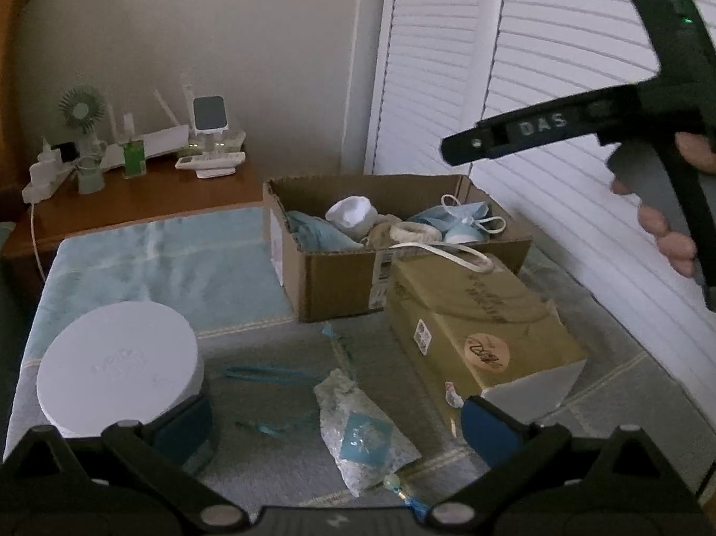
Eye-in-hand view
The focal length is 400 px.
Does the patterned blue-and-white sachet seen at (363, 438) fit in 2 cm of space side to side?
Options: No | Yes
No

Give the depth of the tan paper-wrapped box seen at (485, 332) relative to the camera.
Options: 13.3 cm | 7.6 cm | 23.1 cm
23.1 cm

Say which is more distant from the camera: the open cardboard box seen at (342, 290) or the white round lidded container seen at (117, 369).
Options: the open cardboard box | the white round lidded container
the open cardboard box

